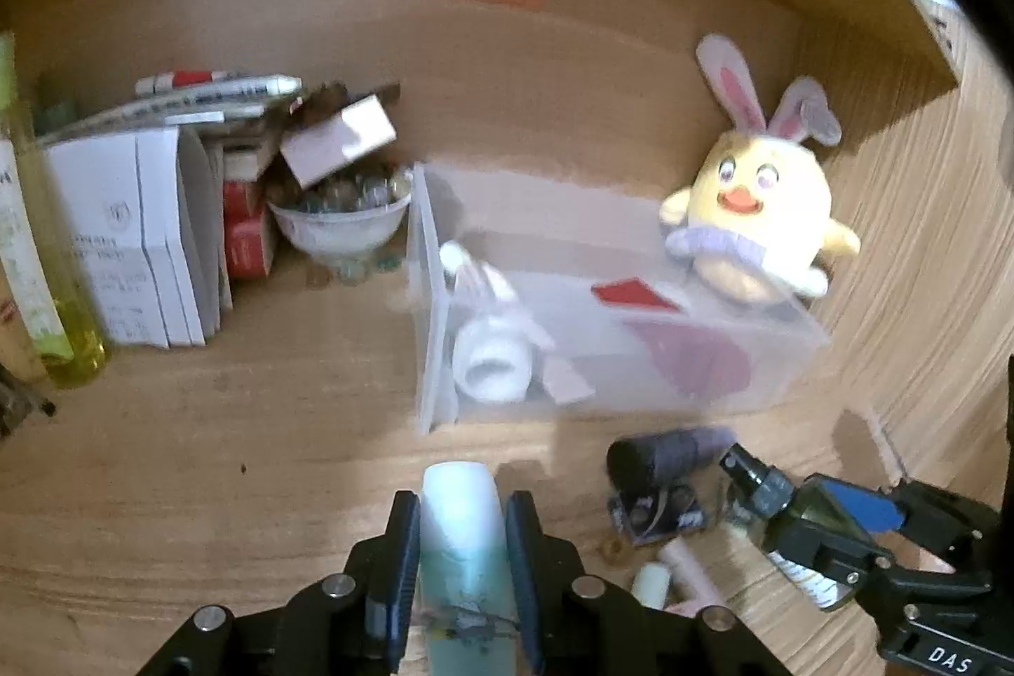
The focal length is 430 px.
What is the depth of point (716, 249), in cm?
30.9
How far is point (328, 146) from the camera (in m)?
0.234
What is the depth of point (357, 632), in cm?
7.0
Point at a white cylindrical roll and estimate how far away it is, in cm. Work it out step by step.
Pixel: (491, 362)
Endpoints: (451, 359), (532, 359)
Size in pixels = 532 − 451 = 81 px
Physical size ≈ 3.5 cm
Distance = focal length × physical size / size in pixels = 430 × 3.5 / 81 = 18.6 cm
